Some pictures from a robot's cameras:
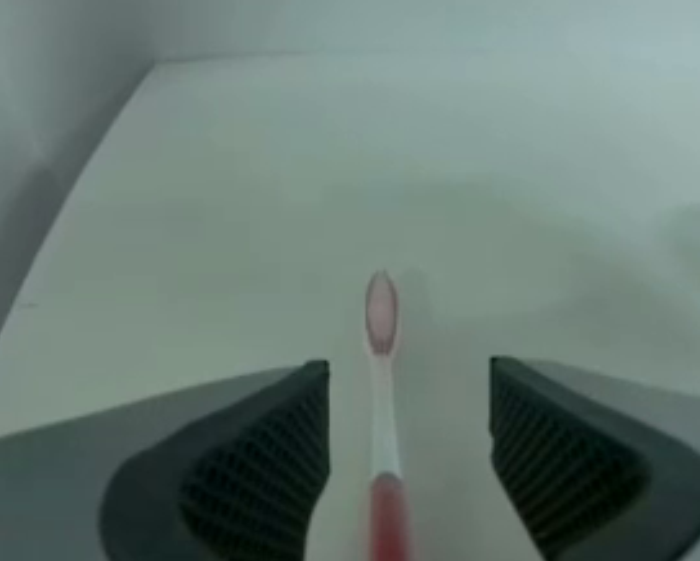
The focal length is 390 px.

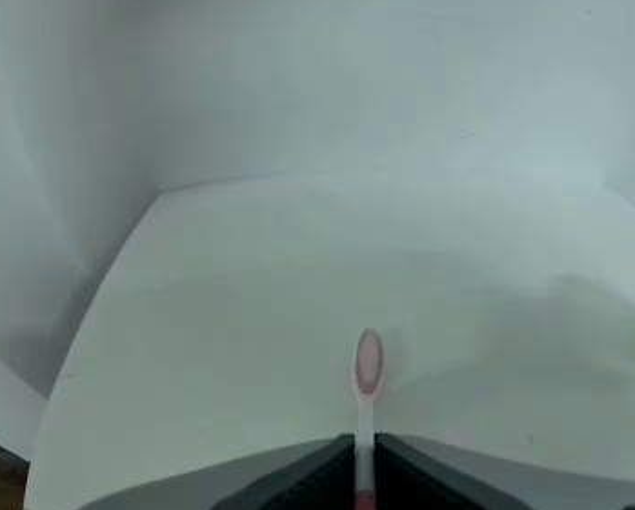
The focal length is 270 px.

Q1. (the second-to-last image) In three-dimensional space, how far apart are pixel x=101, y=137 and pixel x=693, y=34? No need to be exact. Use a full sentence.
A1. The estimated distance from pixel x=693, y=34 to pixel x=101, y=137 is 29 inches.

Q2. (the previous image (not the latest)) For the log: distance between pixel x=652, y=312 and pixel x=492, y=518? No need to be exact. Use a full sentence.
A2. The 3D distance between pixel x=652, y=312 and pixel x=492, y=518 comes to 5 inches.

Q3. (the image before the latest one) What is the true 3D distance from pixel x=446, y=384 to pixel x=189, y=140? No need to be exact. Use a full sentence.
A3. Going straight from pixel x=446, y=384 to pixel x=189, y=140 covers 8 inches.

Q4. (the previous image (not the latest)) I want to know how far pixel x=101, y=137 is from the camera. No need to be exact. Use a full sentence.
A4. Pixel x=101, y=137 is at a depth of 15 inches.

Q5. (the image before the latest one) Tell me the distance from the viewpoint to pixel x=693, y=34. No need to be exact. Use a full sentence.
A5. Pixel x=693, y=34 sits 12 inches from the camera.

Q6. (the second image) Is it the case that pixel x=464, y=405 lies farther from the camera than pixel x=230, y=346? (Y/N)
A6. N

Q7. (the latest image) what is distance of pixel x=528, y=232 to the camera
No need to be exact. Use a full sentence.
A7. From where the picture was taken, pixel x=528, y=232 is about 9 inches away.

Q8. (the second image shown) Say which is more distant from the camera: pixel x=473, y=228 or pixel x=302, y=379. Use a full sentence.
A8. Out of pixel x=473, y=228 and pixel x=302, y=379, the one further from the camera is pixel x=473, y=228.

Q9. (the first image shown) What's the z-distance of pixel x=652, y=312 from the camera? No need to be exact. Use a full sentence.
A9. The distance between the lens and pixel x=652, y=312 is 6 inches.

